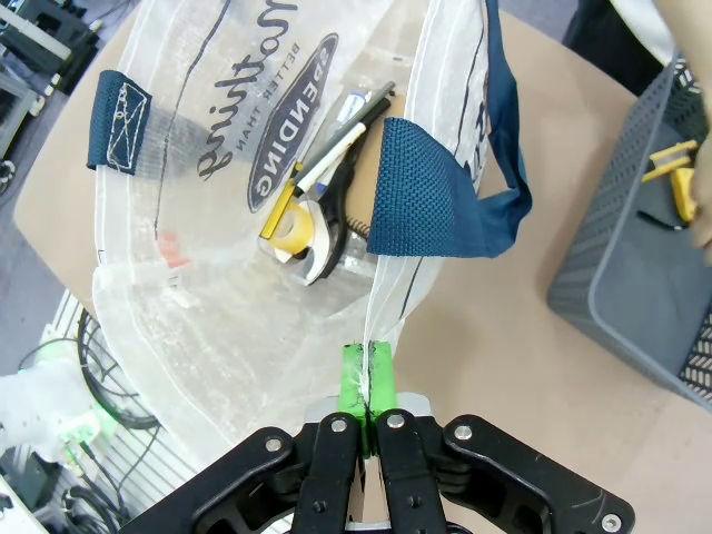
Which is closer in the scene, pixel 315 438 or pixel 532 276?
pixel 315 438

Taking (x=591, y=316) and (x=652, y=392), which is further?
(x=652, y=392)

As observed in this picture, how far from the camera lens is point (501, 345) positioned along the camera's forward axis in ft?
1.26

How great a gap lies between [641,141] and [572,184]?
10.8 centimetres

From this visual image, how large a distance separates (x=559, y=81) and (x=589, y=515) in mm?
458

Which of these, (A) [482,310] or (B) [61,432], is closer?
(A) [482,310]

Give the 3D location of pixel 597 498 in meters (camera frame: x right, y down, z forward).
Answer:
(0.053, 0.050, 0.068)

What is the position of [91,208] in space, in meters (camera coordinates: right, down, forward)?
(-0.355, -0.089, 0.453)

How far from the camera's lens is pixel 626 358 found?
33.2 centimetres

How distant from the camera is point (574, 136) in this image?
38.2 centimetres

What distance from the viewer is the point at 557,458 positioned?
0.37 metres

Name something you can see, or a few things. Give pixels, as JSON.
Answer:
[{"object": "dark blue handle", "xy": [428, 200]}]

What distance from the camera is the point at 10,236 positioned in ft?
5.05

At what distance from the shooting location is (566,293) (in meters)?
0.32

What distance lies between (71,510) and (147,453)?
303 millimetres

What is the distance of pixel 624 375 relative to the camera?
36.4 cm

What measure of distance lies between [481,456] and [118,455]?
71.3cm

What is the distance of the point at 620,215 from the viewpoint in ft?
0.86
